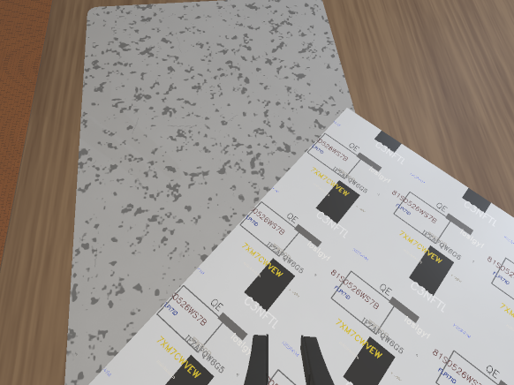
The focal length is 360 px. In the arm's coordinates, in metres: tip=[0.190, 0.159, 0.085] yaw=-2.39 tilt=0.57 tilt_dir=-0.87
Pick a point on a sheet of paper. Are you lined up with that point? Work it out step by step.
Sheet of paper: pixel (359, 281)
Spot straight below the gripper: (272, 349)
Gap right in the picture: about 0.057 m
Gap up in the picture: about 0.045 m
Picture right, in the arm's axes = (cos(yaw), sin(yaw)) = (cos(-2.39), sin(-2.39)) = (-0.731, -0.683)
Picture up, in the arm's axes = (-sin(yaw), cos(yaw)) = (0.683, -0.731)
Move = gap right * picture right + gap up * picture up = 0.057 * (-0.731, -0.683) + 0.045 * (0.683, -0.731) = (-0.011, -0.072) m
Target = tip + move = (0.190, 0.159) + (-0.011, -0.072) = (0.179, 0.087) m
Length of the move = sqrt((-0.011)^2 + (-0.072)^2) = 0.073 m
Lined up (within 0.02 m)? 0.073 >= 0.02, so no
